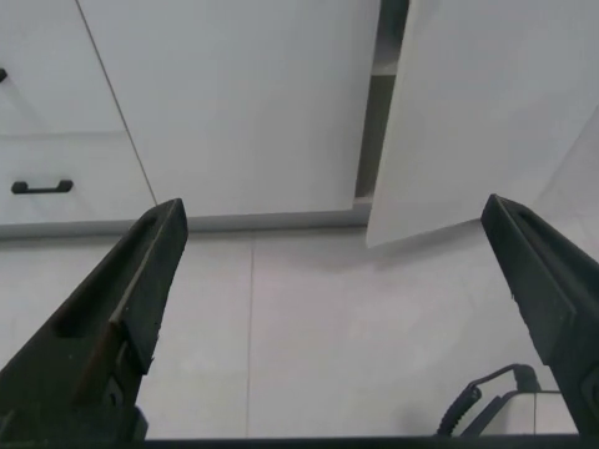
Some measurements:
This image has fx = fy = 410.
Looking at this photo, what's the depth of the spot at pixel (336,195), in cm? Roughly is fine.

83 cm

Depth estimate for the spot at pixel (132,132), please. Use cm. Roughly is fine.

68 cm

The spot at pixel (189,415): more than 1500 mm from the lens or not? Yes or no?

no

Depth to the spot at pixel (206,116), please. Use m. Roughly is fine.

0.67 m

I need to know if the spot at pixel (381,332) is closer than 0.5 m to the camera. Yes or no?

no

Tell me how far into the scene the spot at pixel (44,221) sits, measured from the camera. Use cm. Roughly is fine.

83 cm

